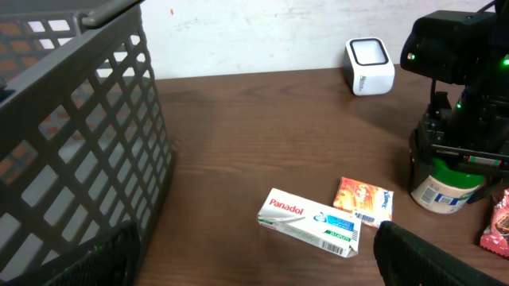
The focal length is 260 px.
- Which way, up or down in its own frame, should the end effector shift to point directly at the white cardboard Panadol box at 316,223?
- Down
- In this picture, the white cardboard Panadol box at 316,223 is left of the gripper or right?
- Right
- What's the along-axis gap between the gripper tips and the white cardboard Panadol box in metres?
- Approximately 0.181m
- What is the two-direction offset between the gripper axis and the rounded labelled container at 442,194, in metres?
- 0.236m to the right and 0.128m down
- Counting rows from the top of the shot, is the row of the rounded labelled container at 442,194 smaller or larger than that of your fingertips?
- Smaller
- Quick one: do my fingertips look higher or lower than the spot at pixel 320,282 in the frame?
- Higher
